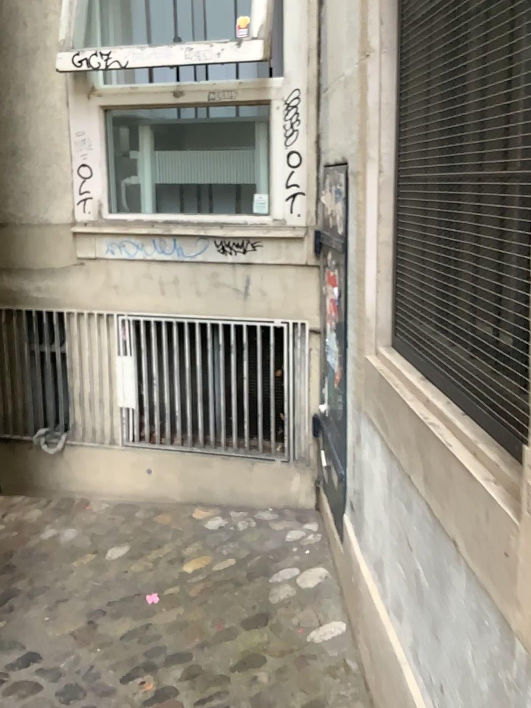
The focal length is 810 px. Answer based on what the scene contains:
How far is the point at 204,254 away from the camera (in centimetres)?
329

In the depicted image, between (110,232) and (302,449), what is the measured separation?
4.00 feet

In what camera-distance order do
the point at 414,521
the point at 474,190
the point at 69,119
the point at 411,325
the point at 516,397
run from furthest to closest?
1. the point at 69,119
2. the point at 411,325
3. the point at 414,521
4. the point at 474,190
5. the point at 516,397

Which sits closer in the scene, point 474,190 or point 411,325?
point 474,190

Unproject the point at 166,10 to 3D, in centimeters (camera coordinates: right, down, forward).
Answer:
(-45, -157, 362)

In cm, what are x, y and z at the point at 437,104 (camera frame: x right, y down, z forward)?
(37, -54, 172)

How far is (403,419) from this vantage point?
1.77 metres

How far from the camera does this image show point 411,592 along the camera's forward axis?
176 centimetres

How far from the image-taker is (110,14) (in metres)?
3.57

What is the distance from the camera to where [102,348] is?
3526mm

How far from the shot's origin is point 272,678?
7.63ft

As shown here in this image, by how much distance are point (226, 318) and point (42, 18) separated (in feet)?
4.77

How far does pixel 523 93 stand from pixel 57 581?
243cm

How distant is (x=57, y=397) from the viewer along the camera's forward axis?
366 centimetres

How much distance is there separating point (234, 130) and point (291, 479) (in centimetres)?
148

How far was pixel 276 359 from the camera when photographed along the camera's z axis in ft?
10.8

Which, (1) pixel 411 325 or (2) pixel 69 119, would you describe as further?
(2) pixel 69 119

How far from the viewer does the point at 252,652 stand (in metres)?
2.45

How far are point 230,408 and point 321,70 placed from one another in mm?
1436

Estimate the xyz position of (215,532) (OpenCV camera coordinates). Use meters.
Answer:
(-0.20, 0.71, 3.24)

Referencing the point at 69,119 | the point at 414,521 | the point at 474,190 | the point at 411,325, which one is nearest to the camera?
the point at 474,190

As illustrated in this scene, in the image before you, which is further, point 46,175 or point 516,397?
point 46,175

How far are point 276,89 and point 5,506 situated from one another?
219cm
